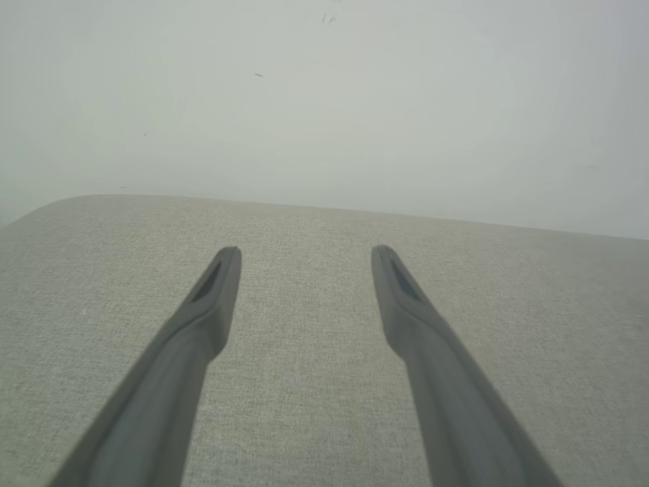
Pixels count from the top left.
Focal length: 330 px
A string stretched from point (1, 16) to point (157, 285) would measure 0.619 meters.
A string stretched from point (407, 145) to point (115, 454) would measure 0.635 meters.
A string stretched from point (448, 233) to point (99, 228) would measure 0.445 meters.
